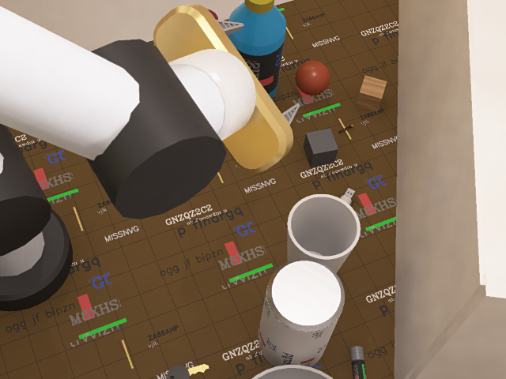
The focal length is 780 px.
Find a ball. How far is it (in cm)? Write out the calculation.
Pixel: (312, 77)
Edges: (296, 78), (330, 78)
Apparent size = 330 - 296 = 34 px
Real size ≈ 3.8 cm
Distance = focal length · real size / apparent size = 780 · 3.8 / 34 = 87.2 cm
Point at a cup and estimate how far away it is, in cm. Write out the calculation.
Pixel: (322, 230)
Edges: (287, 222), (357, 240)
Apparent size = √((357 - 287)² + (240 - 222)²) = 72 px
Real size ≈ 6.5 cm
Distance = focal length · real size / apparent size = 780 · 6.5 / 72 = 70.4 cm
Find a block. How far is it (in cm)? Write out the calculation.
Pixel: (371, 93)
Edges: (366, 108), (375, 78)
Apparent size = √((375 - 366)² + (108 - 78)²) = 31 px
Real size ≈ 3.6 cm
Distance = focal length · real size / apparent size = 780 · 3.6 / 31 = 90.6 cm
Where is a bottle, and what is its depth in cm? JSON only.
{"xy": [260, 40], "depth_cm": 80.1}
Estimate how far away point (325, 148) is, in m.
0.837
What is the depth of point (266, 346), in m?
0.714
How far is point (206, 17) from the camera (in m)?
0.637
